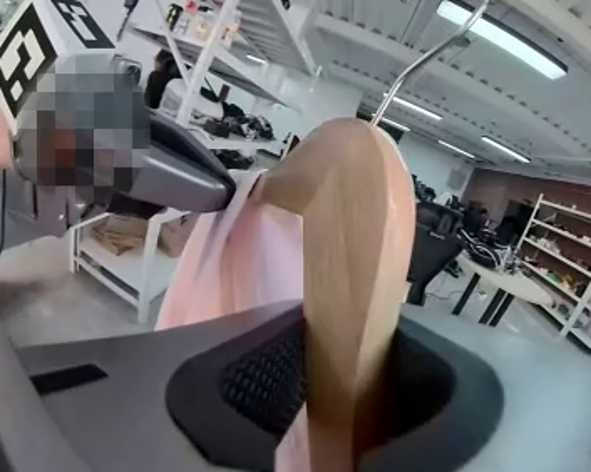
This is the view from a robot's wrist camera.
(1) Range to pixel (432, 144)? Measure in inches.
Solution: 184.9 in
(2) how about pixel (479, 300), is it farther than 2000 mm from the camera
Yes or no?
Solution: yes
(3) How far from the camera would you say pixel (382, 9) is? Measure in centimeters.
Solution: 192.2 cm
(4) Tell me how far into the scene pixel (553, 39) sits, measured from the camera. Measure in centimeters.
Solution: 101.5 cm
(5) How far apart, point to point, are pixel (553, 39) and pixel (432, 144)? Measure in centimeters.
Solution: 378.1 cm
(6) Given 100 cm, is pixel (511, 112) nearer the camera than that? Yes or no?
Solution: no
